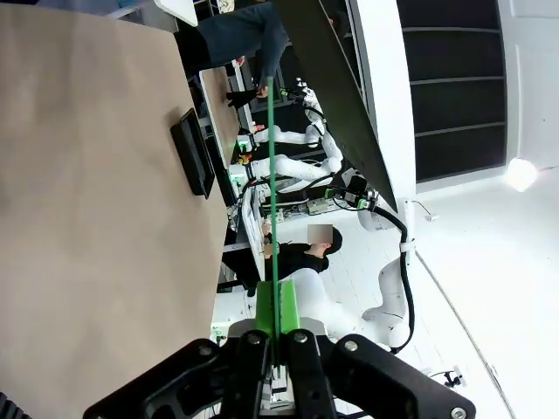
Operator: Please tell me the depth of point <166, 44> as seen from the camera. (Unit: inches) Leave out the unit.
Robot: 25.5
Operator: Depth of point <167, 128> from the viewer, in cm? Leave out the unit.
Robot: 58.7
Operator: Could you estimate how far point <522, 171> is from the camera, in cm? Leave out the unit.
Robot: 266.9
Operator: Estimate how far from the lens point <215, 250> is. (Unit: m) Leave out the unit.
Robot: 0.757
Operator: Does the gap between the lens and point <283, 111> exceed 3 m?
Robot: Yes
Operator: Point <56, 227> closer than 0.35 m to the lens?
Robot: Yes
